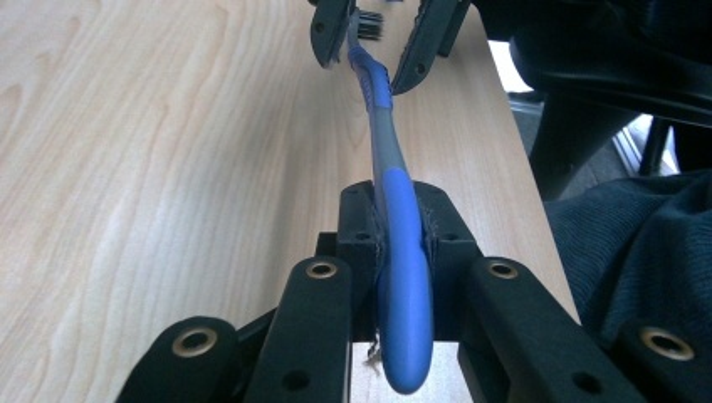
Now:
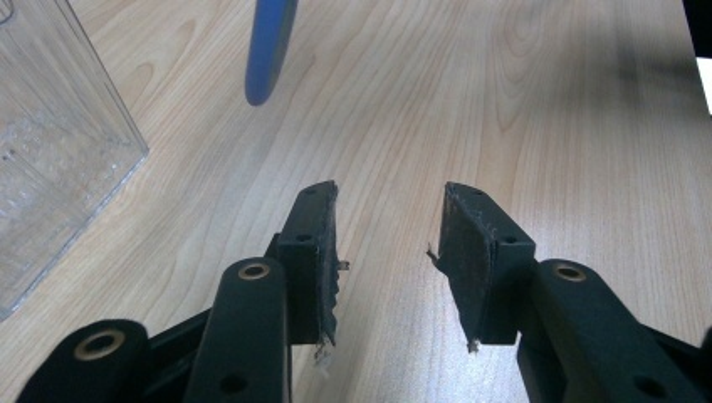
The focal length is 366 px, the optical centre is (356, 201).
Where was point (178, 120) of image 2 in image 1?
[22, 199]
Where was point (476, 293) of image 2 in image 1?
on the gripper
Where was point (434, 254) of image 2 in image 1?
hidden
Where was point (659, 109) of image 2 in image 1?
[474, 106]
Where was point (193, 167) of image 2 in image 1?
[52, 246]
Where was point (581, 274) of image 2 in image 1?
on the gripper
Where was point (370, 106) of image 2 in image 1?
[231, 147]
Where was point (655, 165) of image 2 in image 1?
[477, 153]
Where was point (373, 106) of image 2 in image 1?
[234, 146]
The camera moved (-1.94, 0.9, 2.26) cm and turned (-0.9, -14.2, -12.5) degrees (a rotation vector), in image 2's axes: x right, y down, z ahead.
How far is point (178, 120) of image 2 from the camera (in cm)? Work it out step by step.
Match in image 1: (22, 199)
Lens distortion: small
With the camera's turn undone = (22, 199) rotated by (0.9, 14.2, 12.5) degrees = (166, 142)
Parallax in y = 142 - 120 = 22 px
Pixels from centre = 142 - 201 = -59 px
Depth = (focal length · move down - pixels from centre · move ahead) / parallax = (366 · 0.9 - (-59) · 2.26) / 22 = (329.4 - (-133.34)) / 22 = 462.74 / 22 = 21.0 cm
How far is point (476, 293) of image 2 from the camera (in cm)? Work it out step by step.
Match in image 1: it moves with the camera, so can't triangulate
Depth by eye ≈ 8.2 cm
